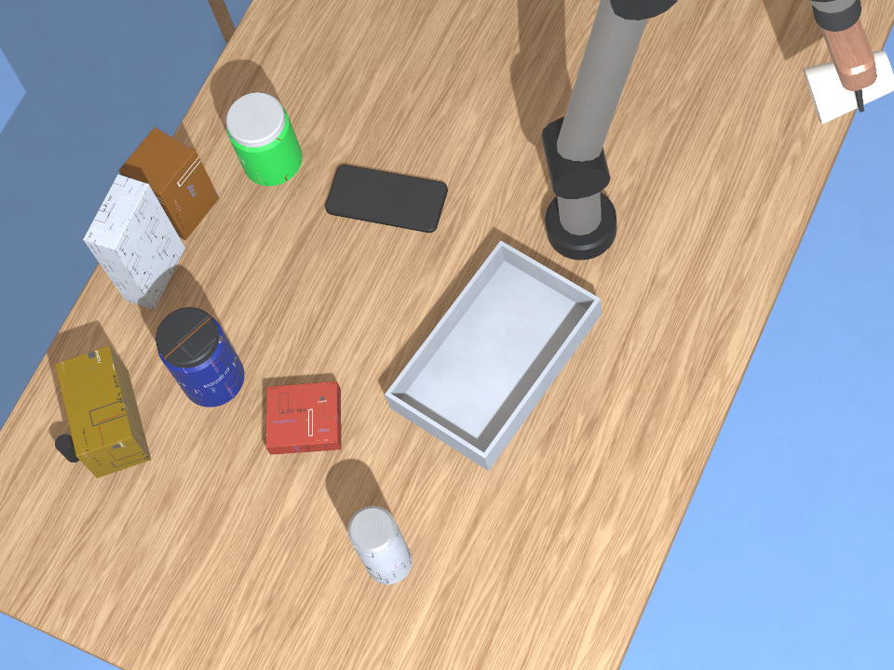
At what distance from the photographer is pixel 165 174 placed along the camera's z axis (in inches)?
78.05

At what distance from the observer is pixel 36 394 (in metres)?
2.02

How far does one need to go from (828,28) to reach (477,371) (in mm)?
576

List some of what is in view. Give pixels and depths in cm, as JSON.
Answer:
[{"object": "phone", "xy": [386, 198], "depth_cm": 206.5}, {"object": "cylinder", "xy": [66, 448], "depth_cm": 194.3}]

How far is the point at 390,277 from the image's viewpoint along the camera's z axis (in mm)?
2030

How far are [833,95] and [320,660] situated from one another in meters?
0.84

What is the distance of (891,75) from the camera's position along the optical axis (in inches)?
70.26

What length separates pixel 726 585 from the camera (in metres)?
2.71

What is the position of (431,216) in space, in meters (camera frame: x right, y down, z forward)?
(-0.019, -0.147, 2.048)

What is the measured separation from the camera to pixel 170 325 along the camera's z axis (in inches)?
74.26

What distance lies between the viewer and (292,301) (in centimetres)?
203.2

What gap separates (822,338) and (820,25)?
125.5cm

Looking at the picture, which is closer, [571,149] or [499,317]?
[571,149]

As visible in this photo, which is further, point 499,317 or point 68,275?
point 68,275

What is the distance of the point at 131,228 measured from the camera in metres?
1.92

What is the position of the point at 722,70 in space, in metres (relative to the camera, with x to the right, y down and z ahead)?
(0.349, -0.336, 2.094)

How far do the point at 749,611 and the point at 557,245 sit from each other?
96.0cm
